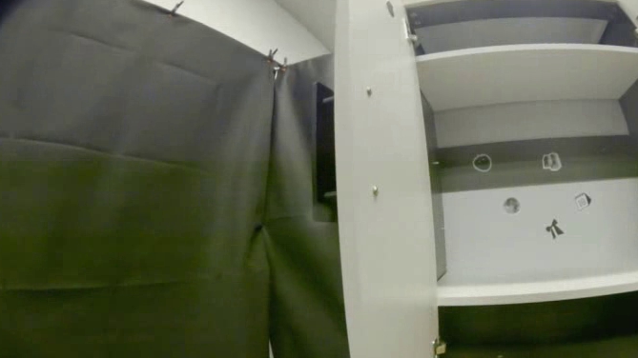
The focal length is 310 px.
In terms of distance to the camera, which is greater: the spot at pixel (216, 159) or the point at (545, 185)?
The spot at pixel (216, 159).
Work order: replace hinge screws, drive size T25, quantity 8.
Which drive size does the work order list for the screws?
T25
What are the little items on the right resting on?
A pale shelf
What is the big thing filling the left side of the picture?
It is a large dark sheet, hanging like a curtain.
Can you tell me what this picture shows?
An open white cabinet with shelves and a few small items stands beside a large dark sheet hung up with clips.
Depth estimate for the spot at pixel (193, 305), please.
82.1 centimeters.
